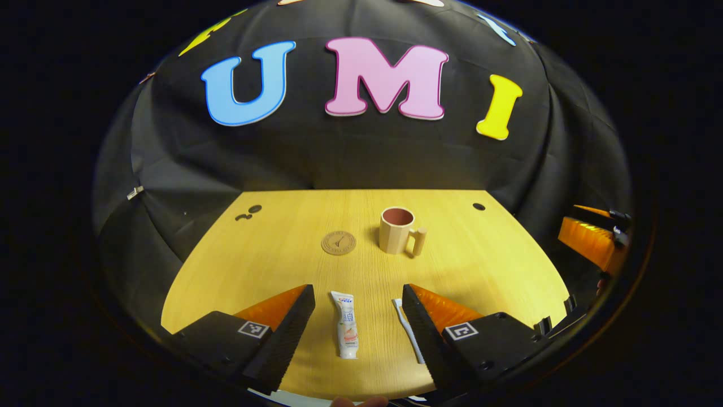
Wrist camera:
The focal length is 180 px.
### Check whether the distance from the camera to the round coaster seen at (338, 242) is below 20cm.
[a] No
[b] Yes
a

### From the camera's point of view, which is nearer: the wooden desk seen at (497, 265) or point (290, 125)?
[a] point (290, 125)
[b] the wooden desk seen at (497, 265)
b

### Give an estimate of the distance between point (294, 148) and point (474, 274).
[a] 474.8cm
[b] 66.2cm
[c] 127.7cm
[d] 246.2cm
b

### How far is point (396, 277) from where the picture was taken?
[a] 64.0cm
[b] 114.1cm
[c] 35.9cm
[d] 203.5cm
c

